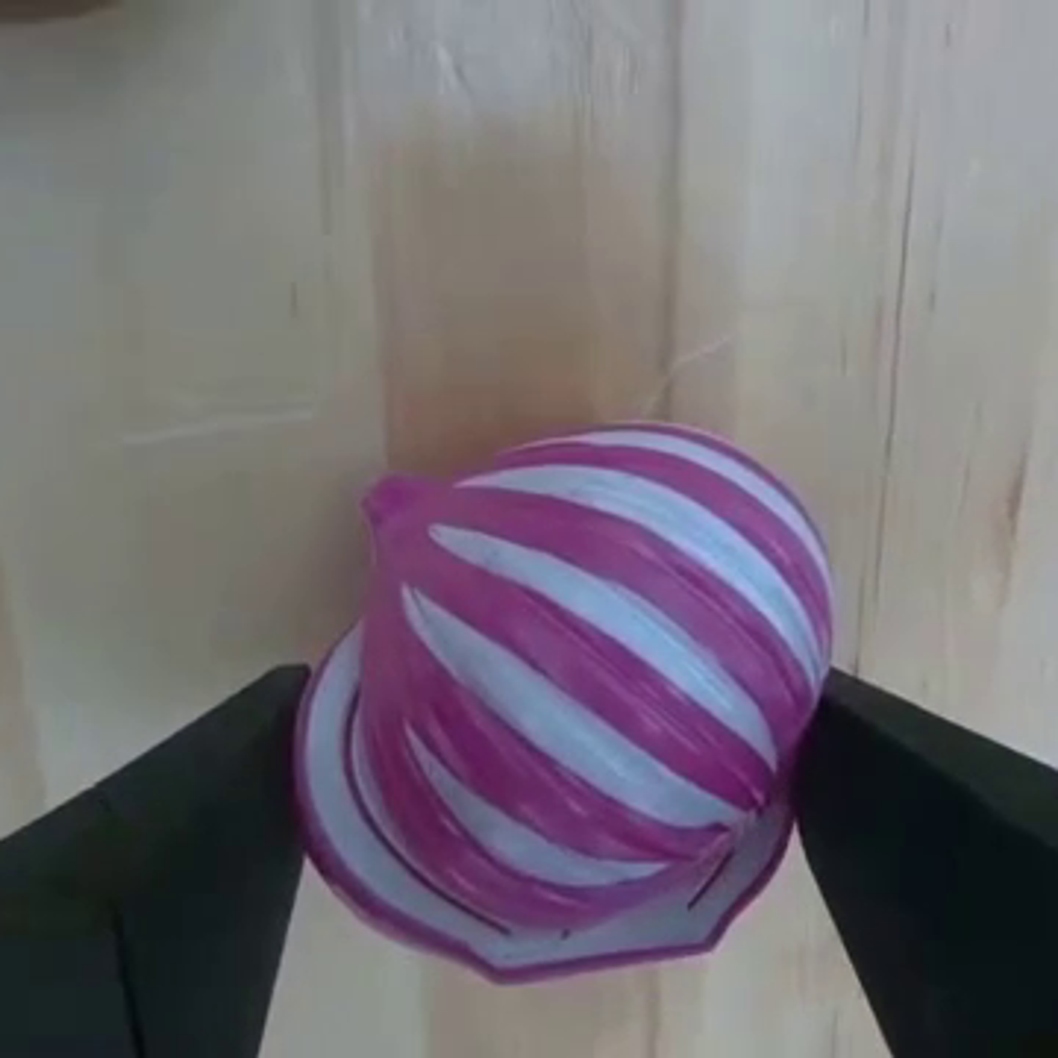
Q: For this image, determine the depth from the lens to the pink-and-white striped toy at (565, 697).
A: About 79 millimetres from the camera.
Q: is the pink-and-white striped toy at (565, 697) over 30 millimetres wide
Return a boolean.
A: true
